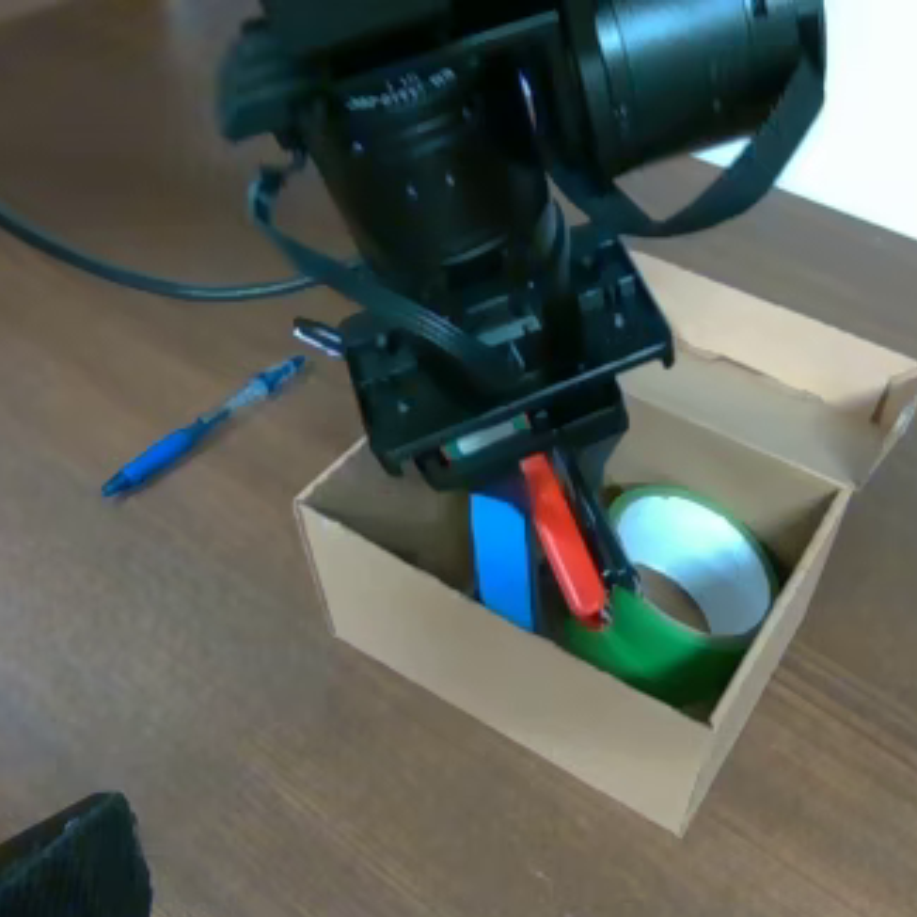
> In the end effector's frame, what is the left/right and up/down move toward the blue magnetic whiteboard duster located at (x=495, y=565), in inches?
Left by 1.6 inches, down by 4.2 inches
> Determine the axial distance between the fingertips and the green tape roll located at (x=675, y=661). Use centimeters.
About 25.1 centimeters
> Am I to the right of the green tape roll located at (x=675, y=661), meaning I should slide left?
No
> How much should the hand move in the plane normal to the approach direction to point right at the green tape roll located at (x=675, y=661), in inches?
Right by 1.3 inches, down by 5.8 inches
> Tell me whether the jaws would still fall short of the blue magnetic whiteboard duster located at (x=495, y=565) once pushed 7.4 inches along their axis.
Yes
